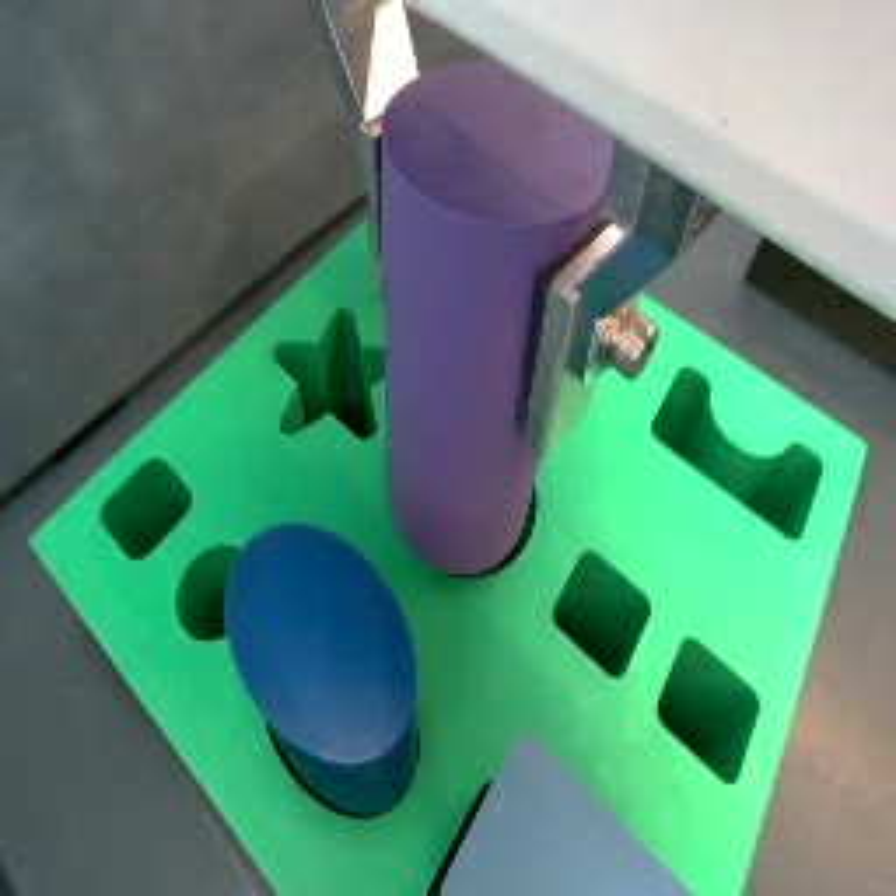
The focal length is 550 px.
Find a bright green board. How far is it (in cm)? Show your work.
Pixel: (687, 568)
Edge pixels: (70, 498), (800, 680)
Size in the image = sqrt((800 - 70)^2 + (680 - 498)^2) = 752 px
Physical size ≈ 25.7 cm
Distance = focal length * physical size / size in the image = 550 * 25.7 / 752 = 18.8 cm
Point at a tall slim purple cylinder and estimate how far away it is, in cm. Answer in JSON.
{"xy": [488, 180], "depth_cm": 12.4}
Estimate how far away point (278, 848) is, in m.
0.151
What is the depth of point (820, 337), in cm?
32.0
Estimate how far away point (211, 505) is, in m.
0.199
